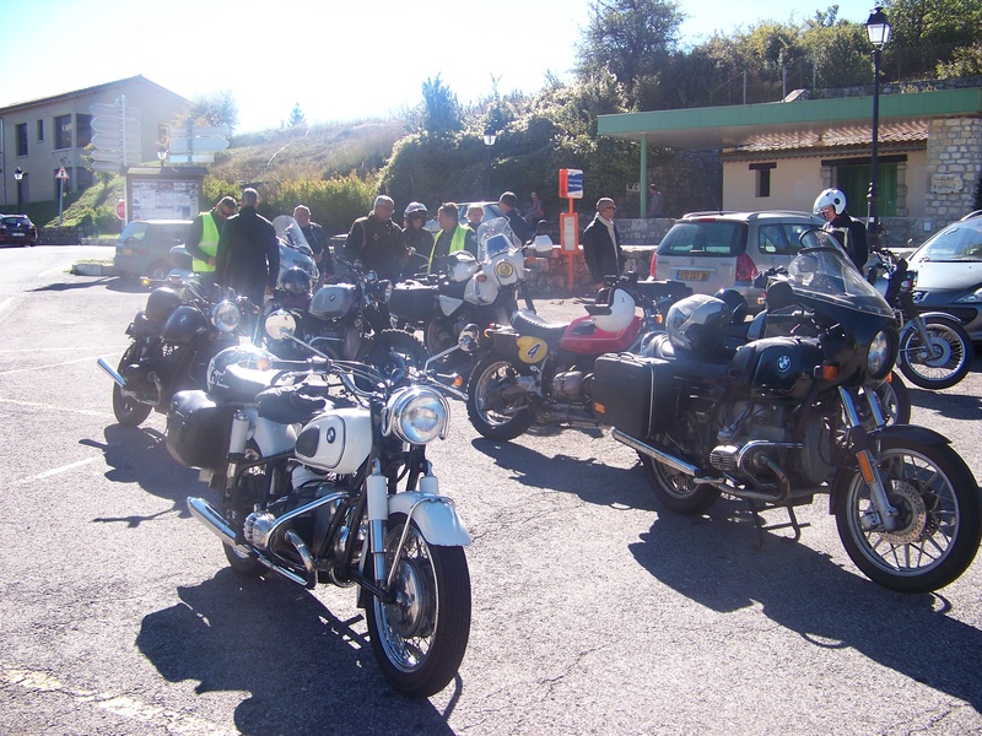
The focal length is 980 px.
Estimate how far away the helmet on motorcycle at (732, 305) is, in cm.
587.1
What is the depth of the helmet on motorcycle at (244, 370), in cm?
490.2
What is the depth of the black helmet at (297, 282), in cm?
903.9
